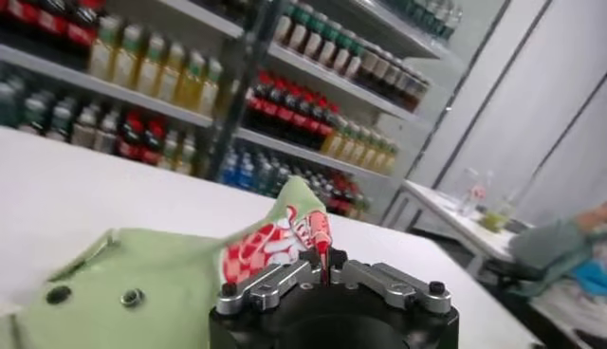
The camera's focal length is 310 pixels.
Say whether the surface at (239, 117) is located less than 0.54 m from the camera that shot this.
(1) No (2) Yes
1

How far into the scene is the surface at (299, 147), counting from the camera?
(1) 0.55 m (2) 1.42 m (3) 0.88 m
2

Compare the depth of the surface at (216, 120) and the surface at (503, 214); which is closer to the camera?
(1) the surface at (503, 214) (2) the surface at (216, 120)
2

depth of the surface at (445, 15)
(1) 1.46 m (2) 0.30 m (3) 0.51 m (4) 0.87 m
1

